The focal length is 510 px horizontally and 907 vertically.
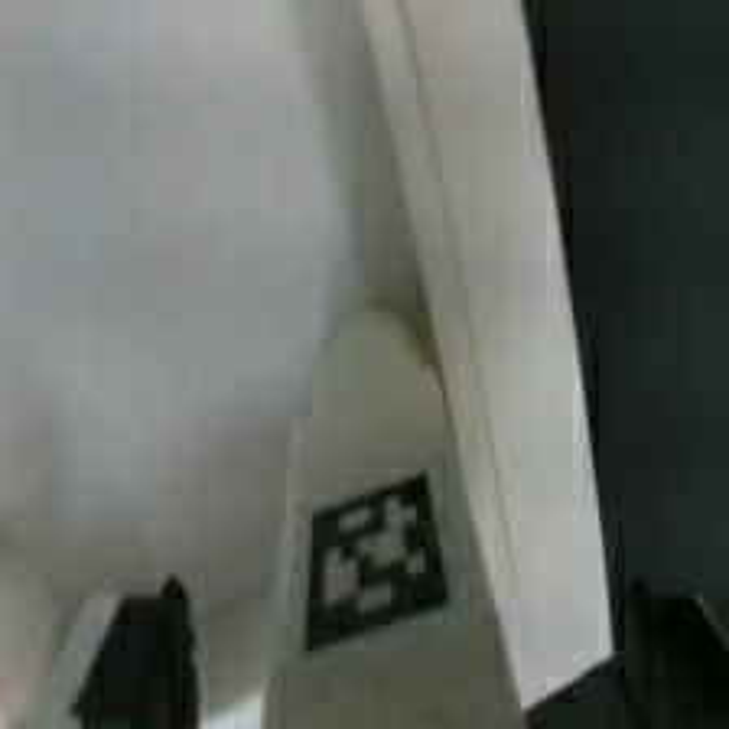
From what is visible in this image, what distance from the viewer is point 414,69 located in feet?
0.327

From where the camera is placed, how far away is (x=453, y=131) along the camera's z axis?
102 millimetres

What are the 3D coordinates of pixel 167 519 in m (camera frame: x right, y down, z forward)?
(-0.058, 0.026, 0.148)

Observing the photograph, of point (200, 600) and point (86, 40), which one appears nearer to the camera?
point (86, 40)

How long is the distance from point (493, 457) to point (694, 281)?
69 mm

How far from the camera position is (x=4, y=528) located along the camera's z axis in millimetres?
149

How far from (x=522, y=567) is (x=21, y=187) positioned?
13.4 cm

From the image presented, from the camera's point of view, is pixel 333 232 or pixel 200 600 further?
pixel 200 600

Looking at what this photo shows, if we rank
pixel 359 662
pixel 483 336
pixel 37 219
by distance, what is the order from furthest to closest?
pixel 37 219 > pixel 483 336 > pixel 359 662

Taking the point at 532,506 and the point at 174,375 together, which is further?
the point at 174,375

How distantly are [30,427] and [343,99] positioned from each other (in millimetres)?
100

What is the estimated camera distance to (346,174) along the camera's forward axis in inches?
5.13

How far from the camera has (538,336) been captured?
0.110 meters

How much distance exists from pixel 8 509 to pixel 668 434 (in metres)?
0.190

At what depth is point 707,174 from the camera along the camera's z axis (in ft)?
0.439

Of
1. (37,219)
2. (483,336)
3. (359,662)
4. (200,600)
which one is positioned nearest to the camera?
(359,662)

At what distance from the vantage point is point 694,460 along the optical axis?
5.92 inches

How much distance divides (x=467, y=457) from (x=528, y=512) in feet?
0.055

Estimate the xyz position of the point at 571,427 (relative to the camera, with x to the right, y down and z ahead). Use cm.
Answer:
(4.5, 0.9, 11.5)

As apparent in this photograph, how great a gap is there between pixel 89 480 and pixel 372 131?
3.79 inches

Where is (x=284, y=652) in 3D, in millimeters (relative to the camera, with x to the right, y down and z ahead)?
(-12, 24, 75)

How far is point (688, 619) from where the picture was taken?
0.074 metres

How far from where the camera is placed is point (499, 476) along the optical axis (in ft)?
0.384
